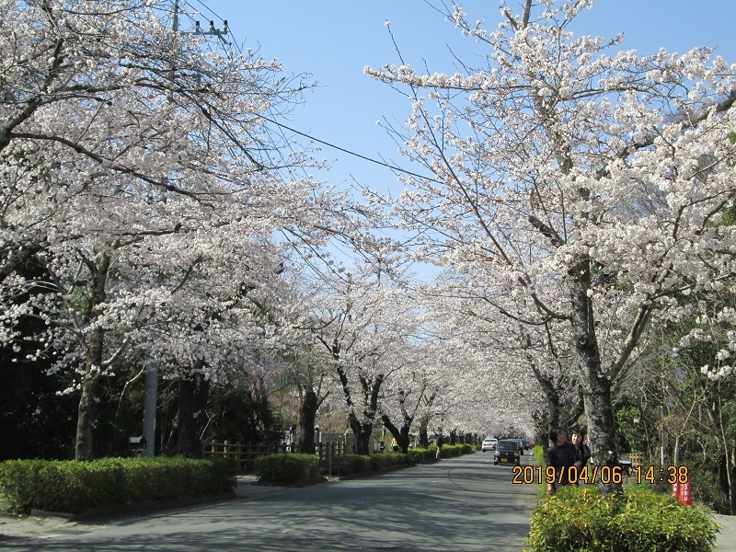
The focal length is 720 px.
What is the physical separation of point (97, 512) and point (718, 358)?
11559mm

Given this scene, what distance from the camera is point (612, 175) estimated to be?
8.90 metres

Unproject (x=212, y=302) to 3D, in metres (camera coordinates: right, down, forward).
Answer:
(-4.12, 0.70, 19.03)

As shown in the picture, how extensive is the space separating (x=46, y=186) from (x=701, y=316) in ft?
40.6

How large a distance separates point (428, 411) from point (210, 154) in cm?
4308

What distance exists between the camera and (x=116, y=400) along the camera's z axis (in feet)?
83.8

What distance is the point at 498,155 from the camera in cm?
1074

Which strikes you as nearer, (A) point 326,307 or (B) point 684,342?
(B) point 684,342

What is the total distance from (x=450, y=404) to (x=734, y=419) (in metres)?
32.1

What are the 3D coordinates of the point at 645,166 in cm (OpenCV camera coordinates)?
(343, -136, 887)

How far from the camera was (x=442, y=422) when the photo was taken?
209 feet

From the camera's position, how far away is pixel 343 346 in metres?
31.0

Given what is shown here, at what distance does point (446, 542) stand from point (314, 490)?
10860mm

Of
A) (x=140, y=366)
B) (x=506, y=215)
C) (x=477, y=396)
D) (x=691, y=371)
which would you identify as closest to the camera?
(x=506, y=215)

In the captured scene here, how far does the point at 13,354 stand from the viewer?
21.0 meters

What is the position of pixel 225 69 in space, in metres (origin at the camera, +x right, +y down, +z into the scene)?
(-1.76, -2.56, 8.88)

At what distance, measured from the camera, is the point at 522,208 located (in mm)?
11094

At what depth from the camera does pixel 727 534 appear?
13.5 meters

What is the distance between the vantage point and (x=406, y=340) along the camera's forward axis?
115ft

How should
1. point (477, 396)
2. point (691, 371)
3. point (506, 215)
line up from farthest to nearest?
point (477, 396)
point (691, 371)
point (506, 215)

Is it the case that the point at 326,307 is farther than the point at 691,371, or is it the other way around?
the point at 326,307

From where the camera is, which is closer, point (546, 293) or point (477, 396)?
point (546, 293)

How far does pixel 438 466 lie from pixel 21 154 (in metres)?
36.8
